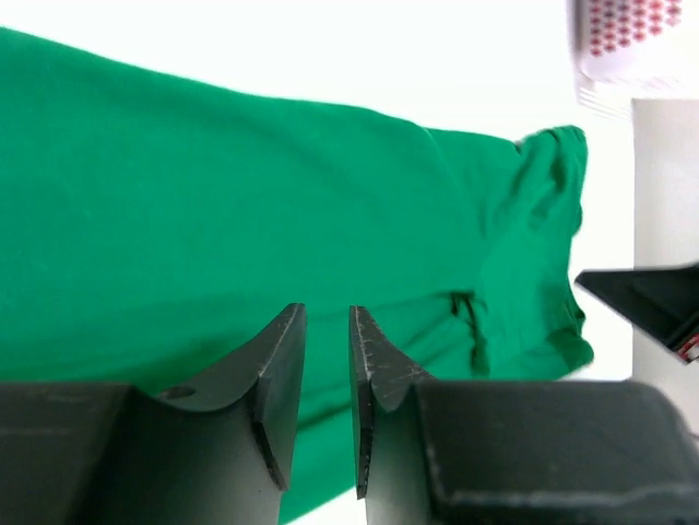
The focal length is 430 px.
### The spot at [495, 217] nearer to the lens than the spot at [662, 102]?
yes

### depth from camera for the spot at [130, 447]
0.032 metres

### Distance of the spot at [193, 271] from the lens?
0.183 metres

### Identify whichever of the spot at [622, 478] and the spot at [73, 25] lies farther from the camera.
the spot at [73, 25]

